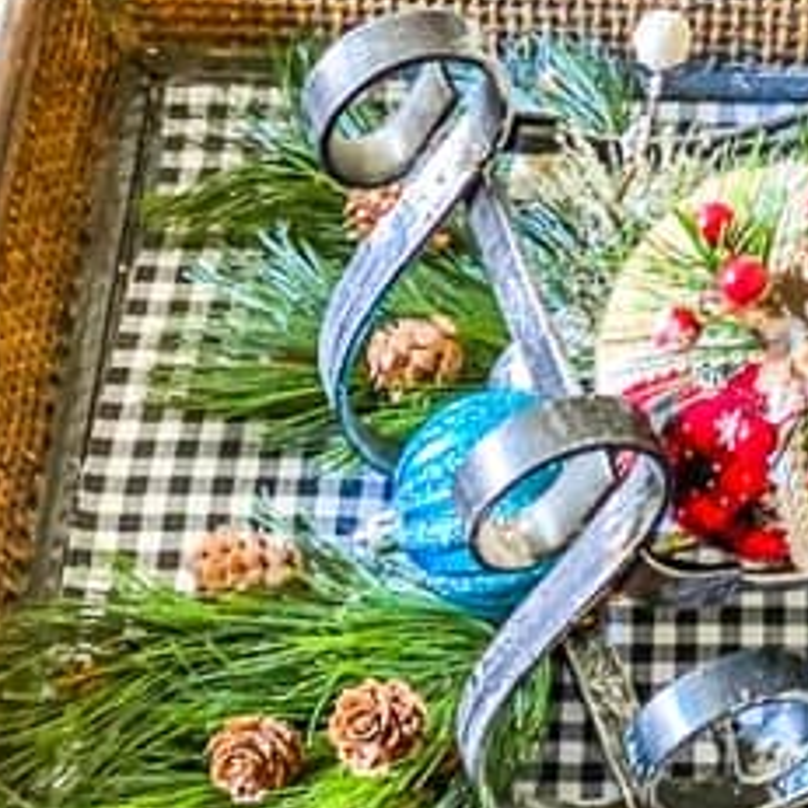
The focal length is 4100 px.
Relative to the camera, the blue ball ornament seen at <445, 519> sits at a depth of 1062 millimetres.
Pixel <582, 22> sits 1206 millimetres from the camera.
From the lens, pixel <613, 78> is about 1169 millimetres away.
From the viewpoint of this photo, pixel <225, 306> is 1155 millimetres away.
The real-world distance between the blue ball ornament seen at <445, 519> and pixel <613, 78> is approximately 168 millimetres.
